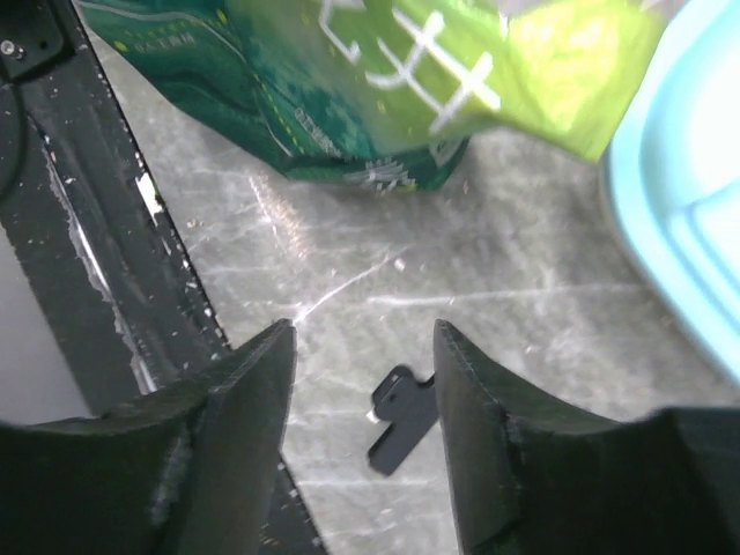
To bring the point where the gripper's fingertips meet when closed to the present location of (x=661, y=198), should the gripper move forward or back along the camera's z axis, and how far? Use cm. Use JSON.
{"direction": "forward", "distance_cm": 4.9}

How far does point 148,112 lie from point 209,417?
315mm

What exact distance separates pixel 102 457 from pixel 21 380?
14.84 inches

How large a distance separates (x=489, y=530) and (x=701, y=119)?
0.192 meters

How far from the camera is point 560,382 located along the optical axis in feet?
0.993

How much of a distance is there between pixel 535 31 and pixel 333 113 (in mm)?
89

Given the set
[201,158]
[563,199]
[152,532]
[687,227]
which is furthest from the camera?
[201,158]

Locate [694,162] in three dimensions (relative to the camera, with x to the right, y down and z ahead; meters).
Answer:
(0.132, -0.047, 0.188)

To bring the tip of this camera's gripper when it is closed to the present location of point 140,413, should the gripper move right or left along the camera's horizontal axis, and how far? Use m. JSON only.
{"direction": "left", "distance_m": 0.034}

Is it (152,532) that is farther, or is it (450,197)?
(450,197)

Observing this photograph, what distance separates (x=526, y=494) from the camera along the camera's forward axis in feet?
0.196

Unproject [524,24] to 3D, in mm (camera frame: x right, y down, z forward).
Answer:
(38, -65, 117)

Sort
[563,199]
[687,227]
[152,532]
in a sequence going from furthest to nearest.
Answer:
[563,199] → [687,227] → [152,532]

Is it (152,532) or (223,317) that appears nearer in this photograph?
(152,532)

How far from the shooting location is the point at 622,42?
112mm

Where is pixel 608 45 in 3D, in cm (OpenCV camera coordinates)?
(5.8, -5.7, 11.3)

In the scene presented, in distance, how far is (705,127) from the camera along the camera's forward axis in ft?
0.613

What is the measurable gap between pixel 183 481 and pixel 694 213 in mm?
212

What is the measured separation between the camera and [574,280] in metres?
0.300

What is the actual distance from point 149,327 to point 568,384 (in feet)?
0.969

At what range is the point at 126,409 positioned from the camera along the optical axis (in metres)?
0.079

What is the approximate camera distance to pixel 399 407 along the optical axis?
0.297 metres

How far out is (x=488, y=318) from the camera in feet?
1.005

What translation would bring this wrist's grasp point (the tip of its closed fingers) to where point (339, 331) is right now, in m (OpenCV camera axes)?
(-0.022, 0.021, 0.167)

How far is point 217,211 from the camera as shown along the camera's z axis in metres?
0.323

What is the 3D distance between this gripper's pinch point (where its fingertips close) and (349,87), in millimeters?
89

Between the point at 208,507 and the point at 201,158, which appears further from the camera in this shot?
the point at 201,158
